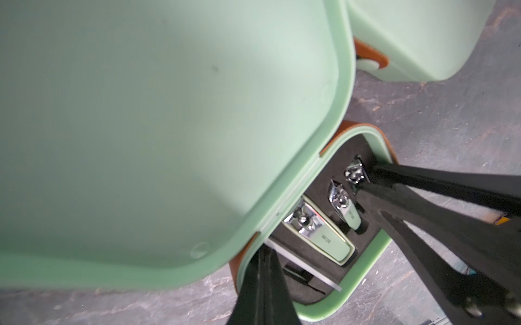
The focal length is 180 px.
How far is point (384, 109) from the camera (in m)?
0.119
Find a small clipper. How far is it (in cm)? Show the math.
Pixel: (306, 221)
Edge pixels: (311, 245), (331, 220)
Size in pixels = sqrt((331 - 311)**2 + (245 - 220)**2) = 32 px
Actual size ~ 1.8 cm
Distance from the camera = focal length * actual size / size in pixels = 180 * 1.8 / 32 = 10.1 cm
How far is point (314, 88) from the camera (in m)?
0.071
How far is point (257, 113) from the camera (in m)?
0.068
